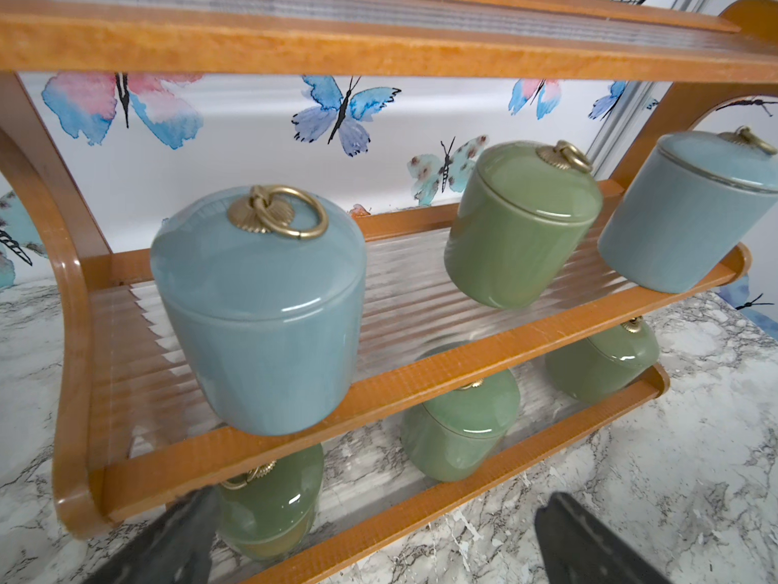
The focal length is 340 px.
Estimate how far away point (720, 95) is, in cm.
28.8
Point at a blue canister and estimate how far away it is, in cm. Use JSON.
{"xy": [260, 255], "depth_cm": 10.7}
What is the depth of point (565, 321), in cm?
23.4
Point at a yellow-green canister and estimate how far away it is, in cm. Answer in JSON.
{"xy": [270, 498], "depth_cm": 19.5}
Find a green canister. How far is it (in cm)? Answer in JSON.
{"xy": [530, 206], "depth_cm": 18.1}
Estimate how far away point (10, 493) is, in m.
0.257
